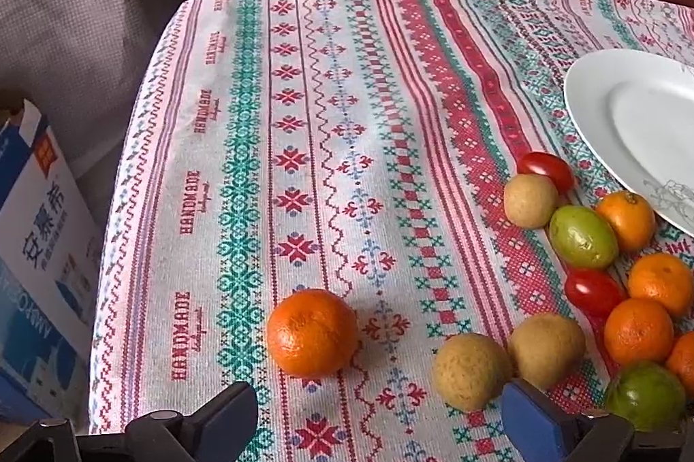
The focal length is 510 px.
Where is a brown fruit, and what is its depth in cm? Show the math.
Position in the image: (472, 371)
Edges: (442, 398), (497, 343)
Apparent size = sqrt((497 - 442)^2 + (398 - 343)^2) = 78 px
Actual size ≈ 2.7 cm
Depth = focal length * actual size / apparent size = 510 * 2.7 / 78 = 17.7 cm
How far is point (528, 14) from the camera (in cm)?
36.5
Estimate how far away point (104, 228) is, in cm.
54.9
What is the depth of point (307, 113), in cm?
27.6
